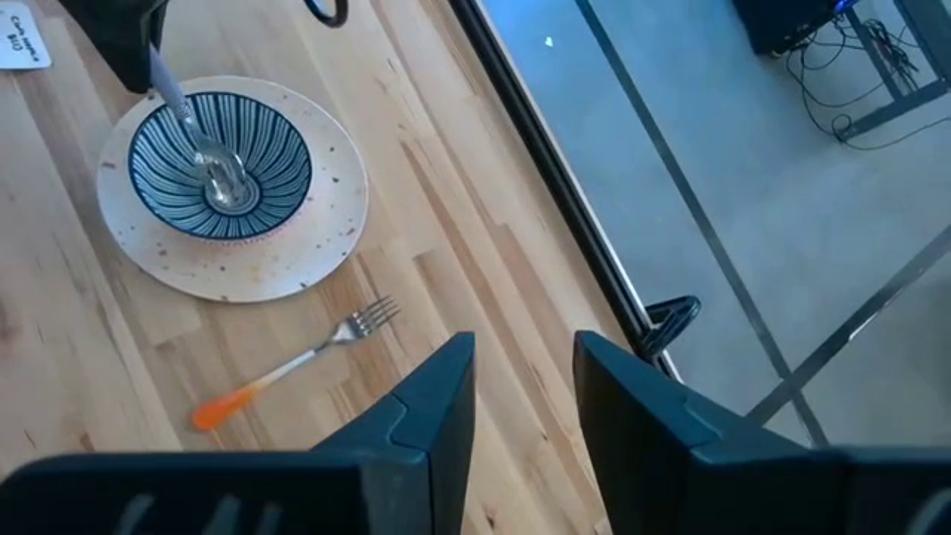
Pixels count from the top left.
### Should the gripper translate right or left in the image frame to increase separation from the blue-patterned bowl located at x=239, y=121?
A: left
B: right
B

### Toward the blue-patterned bowl located at x=239, y=121 in the image: is the cream plate located at x=259, y=269 moved up or down?
A: up
B: down
A

### Is the straight-line separation between the orange-handled fork located at x=358, y=326 and the gripper's fingertips more than 200 millimetres?
A: Yes
B: No
A

### If you had to move the cream plate located at x=259, y=269 by hand to line it up with the gripper, which sideways direction in the image would you move it?
A: right
B: left
A

